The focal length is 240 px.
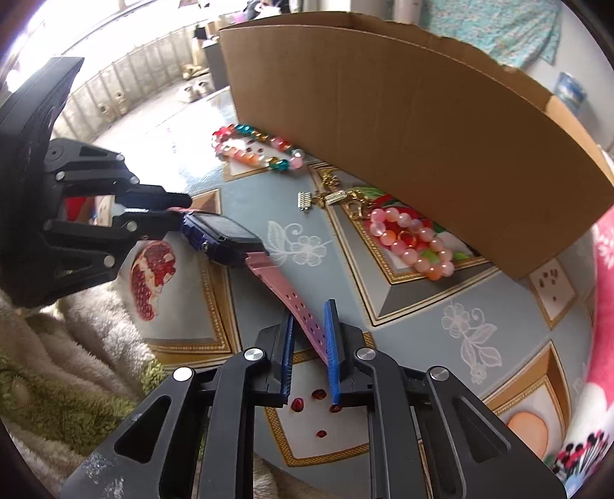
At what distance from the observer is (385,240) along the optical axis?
145mm

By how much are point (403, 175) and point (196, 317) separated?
161 millimetres

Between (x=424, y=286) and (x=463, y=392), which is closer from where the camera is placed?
(x=463, y=392)

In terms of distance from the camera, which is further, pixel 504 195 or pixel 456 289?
pixel 456 289

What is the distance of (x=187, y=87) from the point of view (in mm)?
1180

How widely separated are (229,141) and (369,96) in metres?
0.147

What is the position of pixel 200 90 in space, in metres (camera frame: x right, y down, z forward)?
(-0.774, -1.102, 1.191)

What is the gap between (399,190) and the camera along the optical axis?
0.157 m

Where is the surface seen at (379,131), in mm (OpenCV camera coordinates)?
(41, -76, 130)

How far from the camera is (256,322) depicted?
12.2 cm

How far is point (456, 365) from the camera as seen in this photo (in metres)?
0.104

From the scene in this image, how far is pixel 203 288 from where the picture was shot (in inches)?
5.30

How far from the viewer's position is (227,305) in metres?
0.128

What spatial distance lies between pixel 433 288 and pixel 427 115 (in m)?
0.100

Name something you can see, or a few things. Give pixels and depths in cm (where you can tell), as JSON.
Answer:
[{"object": "watch", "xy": [223, 238]}, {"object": "perforated strap", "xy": [284, 292], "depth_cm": 11.2}]

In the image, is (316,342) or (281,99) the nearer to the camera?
(316,342)

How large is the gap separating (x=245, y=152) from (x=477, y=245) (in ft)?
0.667

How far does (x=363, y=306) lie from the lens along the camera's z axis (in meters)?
0.127
